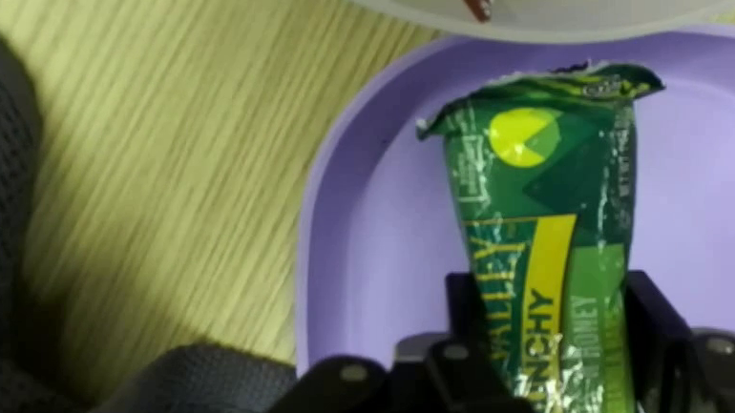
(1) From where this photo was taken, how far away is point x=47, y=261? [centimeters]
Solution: I'd estimate 23.1 centimeters.
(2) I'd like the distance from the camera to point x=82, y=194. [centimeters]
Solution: Roughly 22.8 centimeters.
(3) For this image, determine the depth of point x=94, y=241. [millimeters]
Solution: Approximately 231 millimeters.
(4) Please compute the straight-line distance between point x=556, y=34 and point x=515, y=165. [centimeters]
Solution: Best guess: 3.1 centimeters.
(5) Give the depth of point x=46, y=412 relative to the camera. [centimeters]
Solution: Around 20.5 centimeters.
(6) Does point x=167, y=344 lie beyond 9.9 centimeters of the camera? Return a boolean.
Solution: true
